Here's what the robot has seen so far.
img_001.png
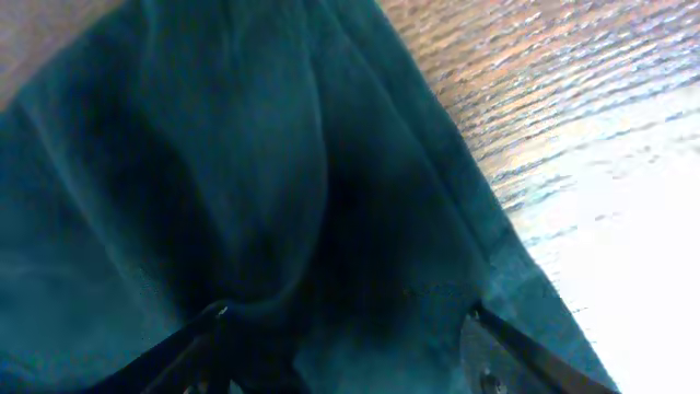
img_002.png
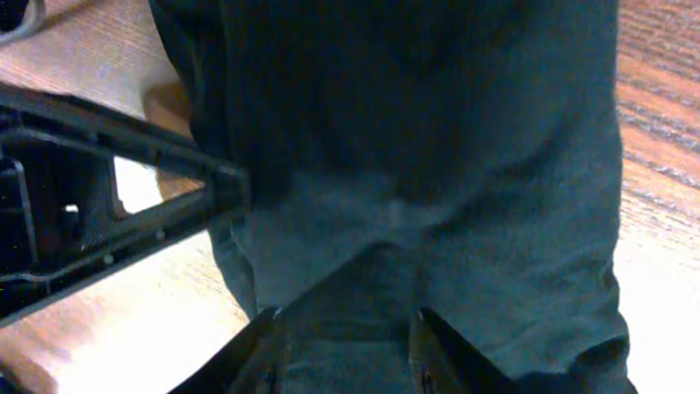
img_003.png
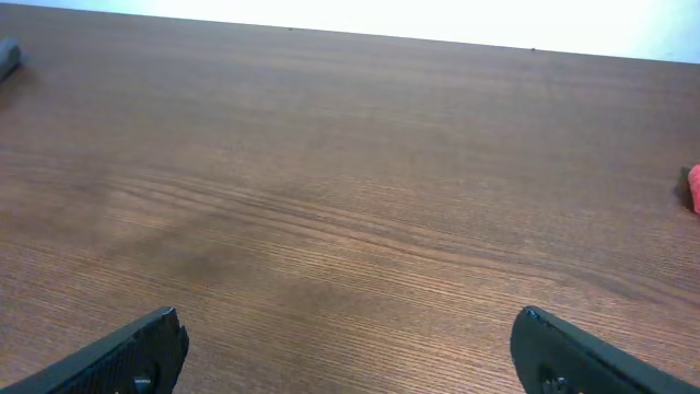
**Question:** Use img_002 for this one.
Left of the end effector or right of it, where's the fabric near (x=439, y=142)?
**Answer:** Right

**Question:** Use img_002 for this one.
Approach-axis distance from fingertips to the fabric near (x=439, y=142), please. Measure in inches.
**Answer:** Approximately 2.1 inches

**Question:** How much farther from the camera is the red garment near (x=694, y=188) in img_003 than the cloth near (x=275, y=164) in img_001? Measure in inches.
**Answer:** 8.3 inches

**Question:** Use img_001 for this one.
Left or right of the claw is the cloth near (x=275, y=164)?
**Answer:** Left

